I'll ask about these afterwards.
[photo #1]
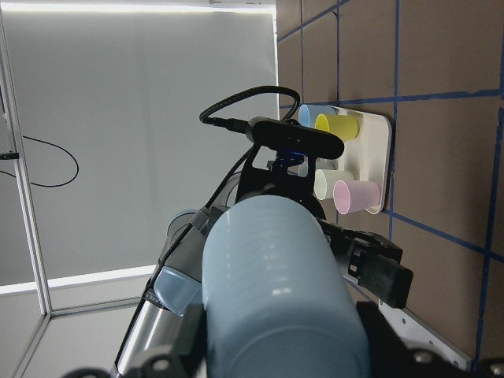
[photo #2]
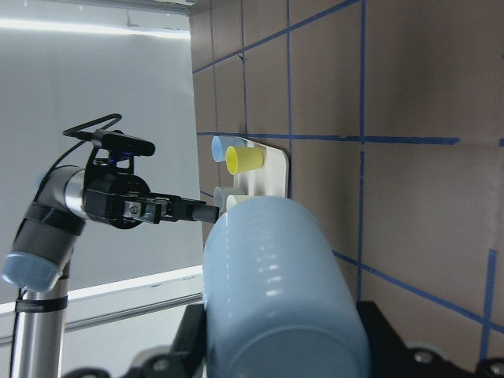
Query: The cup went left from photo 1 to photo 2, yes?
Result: yes
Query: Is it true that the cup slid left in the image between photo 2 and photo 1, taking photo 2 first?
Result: no
